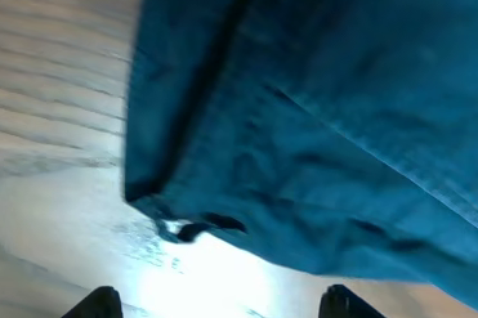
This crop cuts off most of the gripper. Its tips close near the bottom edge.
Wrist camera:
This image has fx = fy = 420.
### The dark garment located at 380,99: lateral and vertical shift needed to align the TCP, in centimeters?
right by 5.8 cm, then up by 2.5 cm

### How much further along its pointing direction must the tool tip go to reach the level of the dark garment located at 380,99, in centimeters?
7.4 cm

